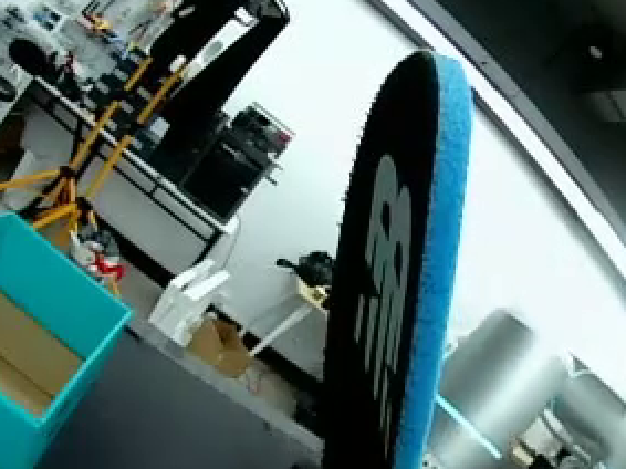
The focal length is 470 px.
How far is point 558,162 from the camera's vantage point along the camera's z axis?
9.474ft

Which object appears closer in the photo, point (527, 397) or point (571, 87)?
point (527, 397)

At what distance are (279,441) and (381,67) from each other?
2.746 meters

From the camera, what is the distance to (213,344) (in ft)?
8.528

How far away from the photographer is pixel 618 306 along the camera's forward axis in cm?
356.3

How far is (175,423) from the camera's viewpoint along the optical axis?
79.4 centimetres

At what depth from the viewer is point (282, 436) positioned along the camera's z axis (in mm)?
1026

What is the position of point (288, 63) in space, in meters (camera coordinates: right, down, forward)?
(-0.202, -1.181, 3.075)

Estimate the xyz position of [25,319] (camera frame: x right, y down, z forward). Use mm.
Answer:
(-521, 120, 714)

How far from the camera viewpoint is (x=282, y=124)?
286.1cm

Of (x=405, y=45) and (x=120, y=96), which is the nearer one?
(x=120, y=96)

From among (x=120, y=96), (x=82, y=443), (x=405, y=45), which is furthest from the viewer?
(x=405, y=45)

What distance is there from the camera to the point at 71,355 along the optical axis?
0.736 m

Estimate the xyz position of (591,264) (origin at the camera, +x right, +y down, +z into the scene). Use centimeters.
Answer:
(235.7, 18.2, 348.4)

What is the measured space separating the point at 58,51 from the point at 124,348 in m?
2.600

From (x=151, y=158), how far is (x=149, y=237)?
2.305 feet

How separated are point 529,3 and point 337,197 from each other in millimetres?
1919

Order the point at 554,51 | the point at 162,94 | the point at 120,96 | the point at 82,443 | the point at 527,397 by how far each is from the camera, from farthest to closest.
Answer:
the point at 554,51 → the point at 120,96 → the point at 162,94 → the point at 82,443 → the point at 527,397

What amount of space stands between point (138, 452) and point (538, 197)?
3.454 metres

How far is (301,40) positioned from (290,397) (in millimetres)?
2494

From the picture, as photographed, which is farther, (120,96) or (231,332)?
(231,332)

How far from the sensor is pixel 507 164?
330.5 centimetres

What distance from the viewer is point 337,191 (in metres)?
3.209
